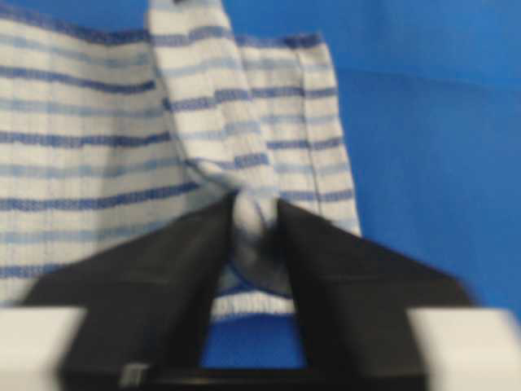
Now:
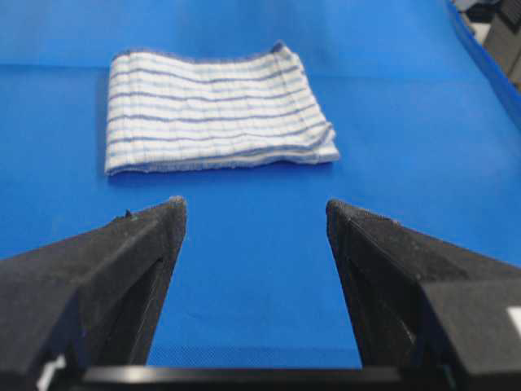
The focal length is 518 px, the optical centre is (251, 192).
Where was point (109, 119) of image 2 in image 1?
out of view
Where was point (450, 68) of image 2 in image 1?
out of view
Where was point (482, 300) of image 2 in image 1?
on the gripper
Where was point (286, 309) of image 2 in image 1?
out of view
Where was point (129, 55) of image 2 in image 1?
out of view
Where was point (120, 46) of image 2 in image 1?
out of view
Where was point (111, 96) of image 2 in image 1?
out of view
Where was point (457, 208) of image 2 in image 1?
out of view
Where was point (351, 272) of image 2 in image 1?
on the gripper
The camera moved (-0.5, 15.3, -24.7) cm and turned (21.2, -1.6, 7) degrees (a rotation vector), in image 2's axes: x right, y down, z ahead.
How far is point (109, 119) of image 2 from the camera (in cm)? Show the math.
Same point in image 1: out of view, so can't triangulate
Depth by eye ≈ 43.4 cm
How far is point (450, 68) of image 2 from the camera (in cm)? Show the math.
Same point in image 1: out of view, so can't triangulate
Depth by eye ≈ 57.6 cm
